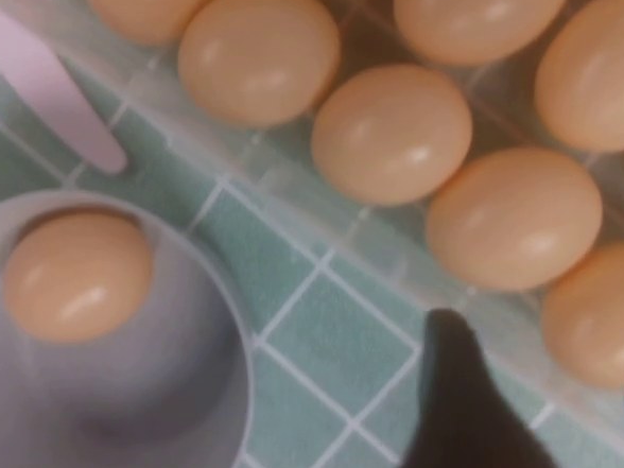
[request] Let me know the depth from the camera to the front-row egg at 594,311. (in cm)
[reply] 19.5 centimeters
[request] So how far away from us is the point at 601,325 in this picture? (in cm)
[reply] 19.4 centimeters
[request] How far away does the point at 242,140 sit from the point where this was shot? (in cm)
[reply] 23.7 centimeters
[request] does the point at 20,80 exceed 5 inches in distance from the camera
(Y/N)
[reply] Y
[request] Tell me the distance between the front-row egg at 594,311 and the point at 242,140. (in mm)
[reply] 132 millimeters
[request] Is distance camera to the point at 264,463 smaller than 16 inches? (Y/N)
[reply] Y
